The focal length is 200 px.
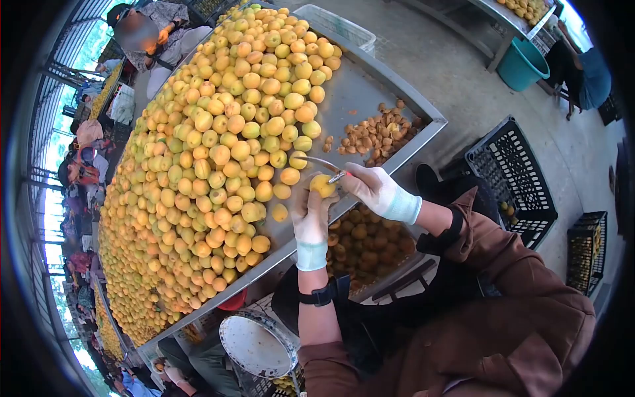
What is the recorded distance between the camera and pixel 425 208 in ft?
0.98

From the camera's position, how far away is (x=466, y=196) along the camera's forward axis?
30.3 cm

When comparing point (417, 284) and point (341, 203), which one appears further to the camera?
point (417, 284)

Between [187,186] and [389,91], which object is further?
[389,91]

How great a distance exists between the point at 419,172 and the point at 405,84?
17.92 inches

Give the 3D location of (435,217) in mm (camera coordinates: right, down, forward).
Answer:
(184, 47, 289)

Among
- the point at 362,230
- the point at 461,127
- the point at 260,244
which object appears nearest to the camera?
the point at 260,244

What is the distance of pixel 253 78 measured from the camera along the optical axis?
0.43m

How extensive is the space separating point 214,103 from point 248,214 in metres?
0.28

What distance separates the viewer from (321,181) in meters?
0.33

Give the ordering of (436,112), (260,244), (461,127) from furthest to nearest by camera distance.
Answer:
(461,127)
(260,244)
(436,112)

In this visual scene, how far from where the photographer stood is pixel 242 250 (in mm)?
436

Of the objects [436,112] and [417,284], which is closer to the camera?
[436,112]

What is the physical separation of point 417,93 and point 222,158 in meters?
0.45

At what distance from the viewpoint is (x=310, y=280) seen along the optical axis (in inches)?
13.20

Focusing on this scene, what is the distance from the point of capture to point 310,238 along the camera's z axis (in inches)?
12.87

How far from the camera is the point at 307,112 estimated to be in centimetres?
43.4

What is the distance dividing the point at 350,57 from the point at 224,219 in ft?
1.77

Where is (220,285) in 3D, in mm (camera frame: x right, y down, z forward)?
(-265, 255, 442)

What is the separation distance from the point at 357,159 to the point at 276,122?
0.20 m

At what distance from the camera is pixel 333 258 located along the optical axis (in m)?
0.63

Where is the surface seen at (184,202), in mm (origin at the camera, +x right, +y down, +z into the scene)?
(-344, 34, 424)

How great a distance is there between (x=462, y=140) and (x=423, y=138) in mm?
580
